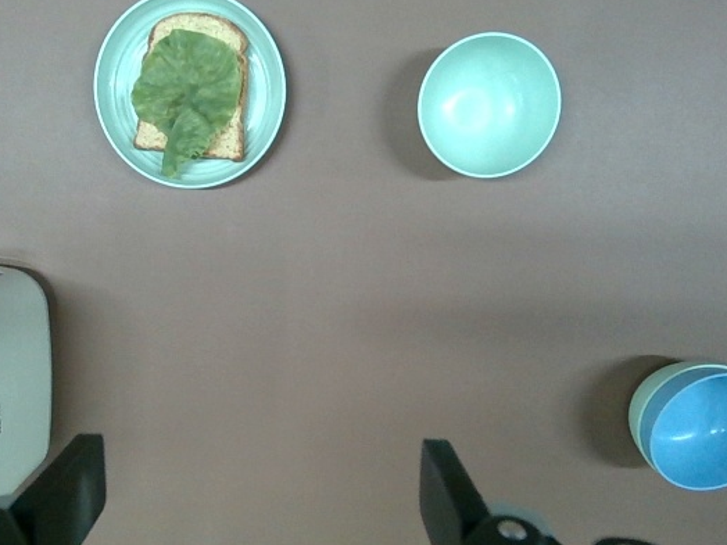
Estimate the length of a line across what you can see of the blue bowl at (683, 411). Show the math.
Actual span ≈ 12.9 cm
Opposite edges: (683, 362), (683, 487)
Span in the image = 487 − 362 = 125 px
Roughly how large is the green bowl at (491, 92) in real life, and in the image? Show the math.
Actual span ≈ 13.3 cm
Opposite edges: (437, 157), (541, 53)
Span in the image = √((541 − 437)² + (157 − 53)²) = 147 px
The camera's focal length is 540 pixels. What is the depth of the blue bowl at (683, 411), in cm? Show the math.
Depth = focal length × actual span / span in the image = 540 × 12.9 / 125 = 55.7 cm
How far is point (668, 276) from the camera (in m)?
0.582
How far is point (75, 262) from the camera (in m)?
0.612
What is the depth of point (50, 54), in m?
0.574
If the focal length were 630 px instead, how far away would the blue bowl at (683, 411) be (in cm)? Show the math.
Depth = focal length × actual span / span in the image = 630 × 12.9 / 125 = 65.0 cm
